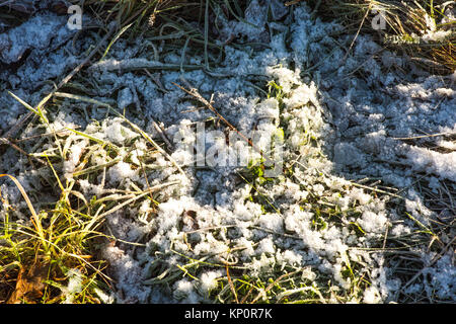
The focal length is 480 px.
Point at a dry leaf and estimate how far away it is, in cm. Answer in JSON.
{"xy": [28, 285], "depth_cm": 47.6}
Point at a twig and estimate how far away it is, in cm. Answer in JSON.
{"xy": [218, 114], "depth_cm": 55.6}
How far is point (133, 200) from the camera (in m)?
0.520
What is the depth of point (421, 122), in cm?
55.5
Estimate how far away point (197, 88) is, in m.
0.580
